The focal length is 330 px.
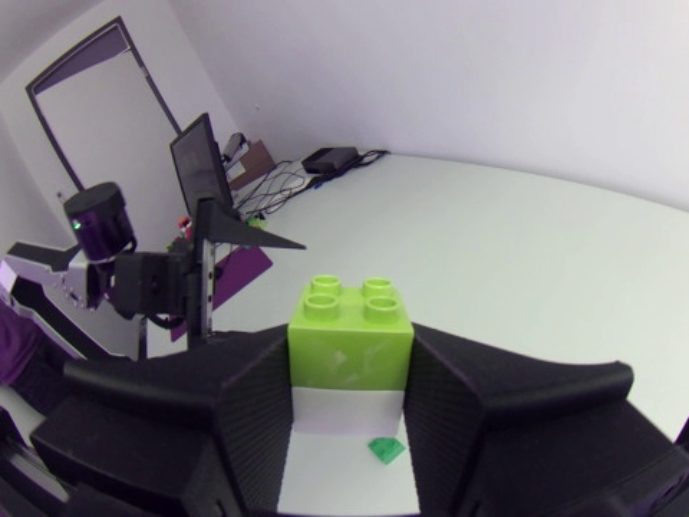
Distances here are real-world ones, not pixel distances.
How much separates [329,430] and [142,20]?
9.881 ft

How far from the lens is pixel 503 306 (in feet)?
1.414

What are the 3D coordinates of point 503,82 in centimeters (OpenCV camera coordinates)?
(32.4, -35.7, 54.2)

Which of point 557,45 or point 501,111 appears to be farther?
point 501,111

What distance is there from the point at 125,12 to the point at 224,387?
3.071 m

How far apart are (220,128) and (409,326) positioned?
8.959 ft

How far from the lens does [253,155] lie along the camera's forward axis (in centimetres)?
225.6

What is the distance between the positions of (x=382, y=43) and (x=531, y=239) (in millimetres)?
620

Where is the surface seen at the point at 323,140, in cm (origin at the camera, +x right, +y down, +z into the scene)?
(-9.6, -53.1, 140.3)

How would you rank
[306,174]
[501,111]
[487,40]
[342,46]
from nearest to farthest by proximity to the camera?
1. [487,40]
2. [501,111]
3. [342,46]
4. [306,174]

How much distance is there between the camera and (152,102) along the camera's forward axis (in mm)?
1997

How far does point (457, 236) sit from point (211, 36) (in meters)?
1.957

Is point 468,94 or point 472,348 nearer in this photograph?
point 472,348

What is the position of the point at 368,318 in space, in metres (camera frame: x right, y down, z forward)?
(0.006, 0.017, 0.090)

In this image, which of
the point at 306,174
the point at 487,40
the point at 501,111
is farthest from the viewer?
the point at 306,174

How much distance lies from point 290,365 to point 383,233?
0.641m

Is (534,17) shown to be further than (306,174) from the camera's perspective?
No

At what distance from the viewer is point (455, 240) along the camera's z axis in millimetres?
585

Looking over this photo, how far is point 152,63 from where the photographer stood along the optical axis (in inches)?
75.05

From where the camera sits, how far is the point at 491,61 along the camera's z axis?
20.64 inches

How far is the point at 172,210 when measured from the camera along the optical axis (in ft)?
7.520

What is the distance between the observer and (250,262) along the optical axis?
890 mm

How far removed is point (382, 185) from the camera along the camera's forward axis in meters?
0.895
